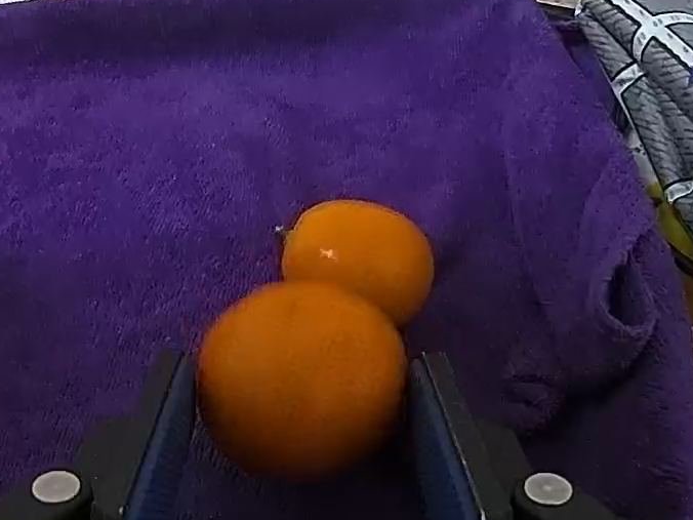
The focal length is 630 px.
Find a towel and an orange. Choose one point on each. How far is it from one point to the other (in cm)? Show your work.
Towel: at (62, 184), depth ~ 20.7 cm
Orange: at (300, 373), depth ~ 10.6 cm
Offset in the image plane ~ 9.0 cm
Depth offset = 20.7 - 10.6 = 10.1 cm
Straight-line distance = sqrt(offset in the image plane**2 + depth offset**2) = sqrt(9.0**2 + 10.1**2) = 13.5 cm
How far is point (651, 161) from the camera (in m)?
0.179
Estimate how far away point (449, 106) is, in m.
0.214
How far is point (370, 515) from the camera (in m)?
0.122
